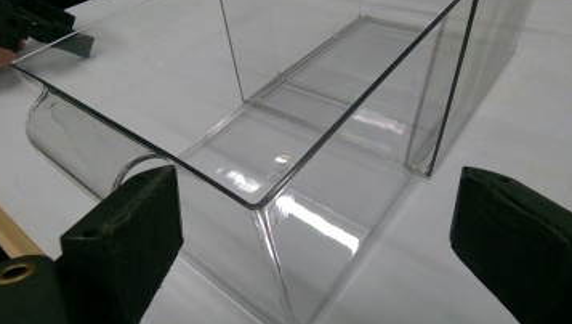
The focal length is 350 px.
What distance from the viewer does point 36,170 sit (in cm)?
25.0

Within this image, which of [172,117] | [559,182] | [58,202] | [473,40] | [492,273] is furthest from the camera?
[172,117]

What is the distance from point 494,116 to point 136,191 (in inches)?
9.81

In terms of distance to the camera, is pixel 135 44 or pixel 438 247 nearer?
pixel 438 247

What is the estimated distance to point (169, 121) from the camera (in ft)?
0.879

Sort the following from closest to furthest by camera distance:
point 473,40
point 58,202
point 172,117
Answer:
point 473,40 < point 58,202 < point 172,117

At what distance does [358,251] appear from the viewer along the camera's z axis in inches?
7.04

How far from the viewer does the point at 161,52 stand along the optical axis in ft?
0.760

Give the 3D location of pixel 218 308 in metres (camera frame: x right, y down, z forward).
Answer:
(-0.032, 0.070, 0.164)

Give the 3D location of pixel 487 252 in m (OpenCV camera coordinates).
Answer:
(0.048, 0.022, 0.082)

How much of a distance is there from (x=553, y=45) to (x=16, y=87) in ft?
1.644

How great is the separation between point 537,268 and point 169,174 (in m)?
0.084

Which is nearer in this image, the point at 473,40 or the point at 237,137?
the point at 473,40

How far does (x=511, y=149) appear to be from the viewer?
22.0 centimetres

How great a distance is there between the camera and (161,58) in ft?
0.769

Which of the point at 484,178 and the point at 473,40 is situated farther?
the point at 473,40

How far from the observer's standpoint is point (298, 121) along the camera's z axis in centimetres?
26.1

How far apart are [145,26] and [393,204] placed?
0.182m

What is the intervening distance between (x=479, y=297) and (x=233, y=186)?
14.5cm

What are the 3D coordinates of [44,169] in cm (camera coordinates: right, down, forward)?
(-17.5, 0.5, 25.1)

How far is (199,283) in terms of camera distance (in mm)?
174

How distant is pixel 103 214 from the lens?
0.068m

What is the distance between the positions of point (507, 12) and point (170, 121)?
0.233 m
